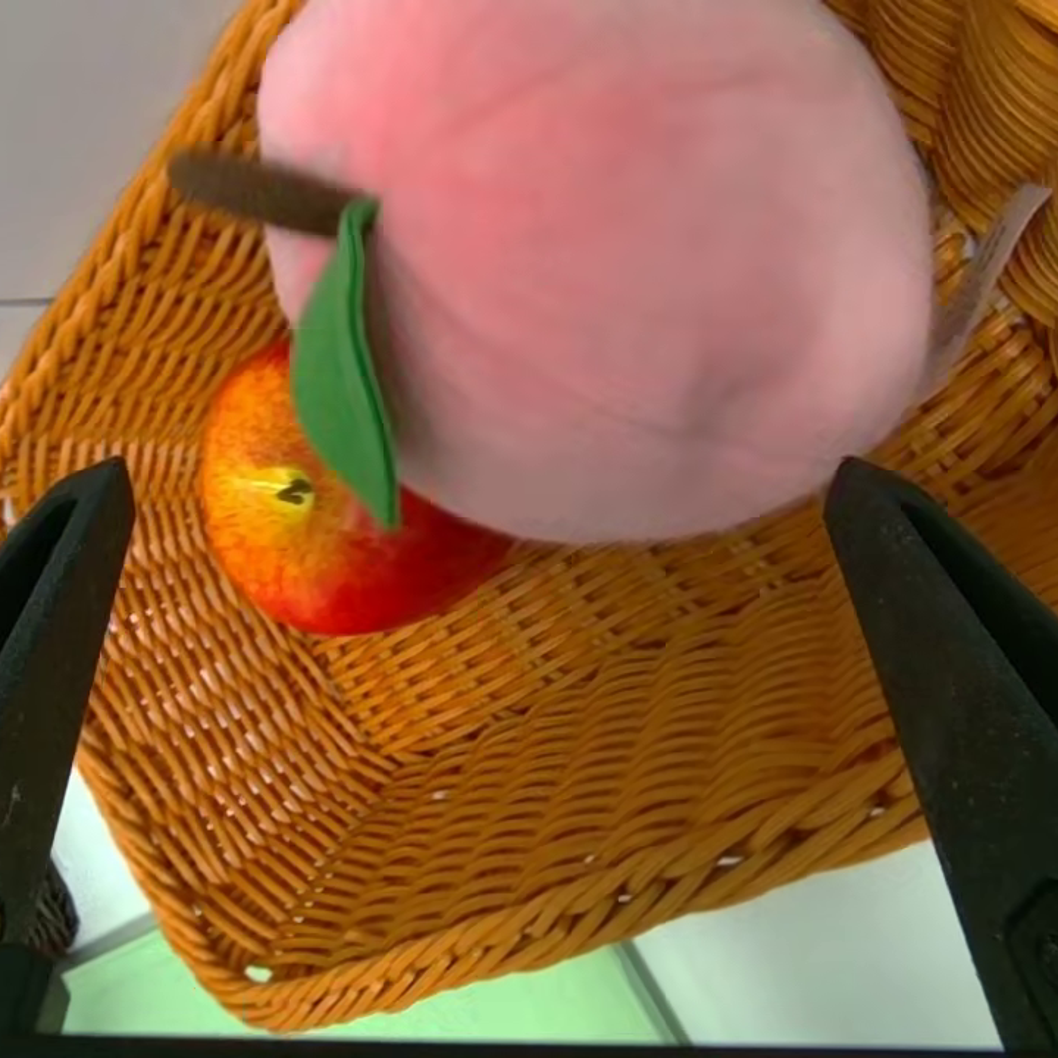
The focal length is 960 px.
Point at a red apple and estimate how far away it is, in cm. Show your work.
Pixel: (347, 578)
Opposite edges: (208, 416), (429, 614)
Size in pixels = sqrt((429 - 208)**2 + (614 - 416)**2) = 297 px
Actual size ~ 7.3 cm
Depth = focal length * actual size / size in pixels = 960 * 7.3 / 297 = 23.6 cm
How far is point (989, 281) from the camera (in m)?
0.18
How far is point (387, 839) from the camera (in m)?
0.28
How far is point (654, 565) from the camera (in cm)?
24.6
